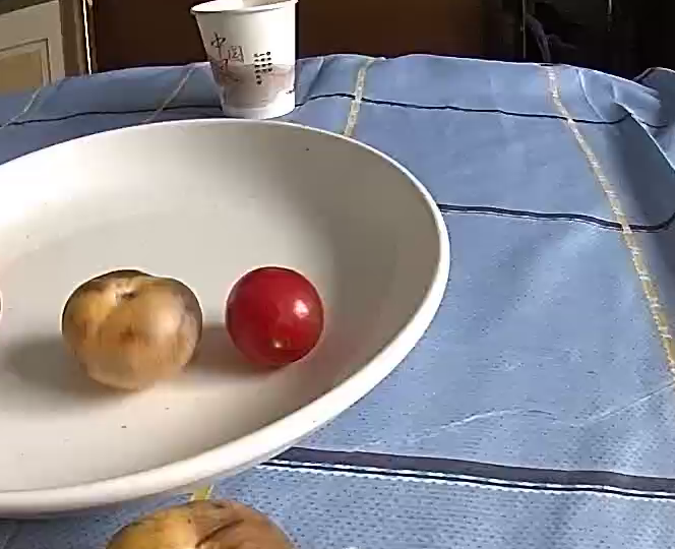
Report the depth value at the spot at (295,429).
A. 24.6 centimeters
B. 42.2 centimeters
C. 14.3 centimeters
C
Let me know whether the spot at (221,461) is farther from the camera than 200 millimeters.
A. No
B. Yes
A
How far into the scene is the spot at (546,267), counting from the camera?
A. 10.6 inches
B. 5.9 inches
A
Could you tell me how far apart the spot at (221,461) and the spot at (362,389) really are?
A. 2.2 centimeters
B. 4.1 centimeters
B
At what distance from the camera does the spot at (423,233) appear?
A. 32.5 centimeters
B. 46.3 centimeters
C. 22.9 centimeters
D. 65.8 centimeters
C
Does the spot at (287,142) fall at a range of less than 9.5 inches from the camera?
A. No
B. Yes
A
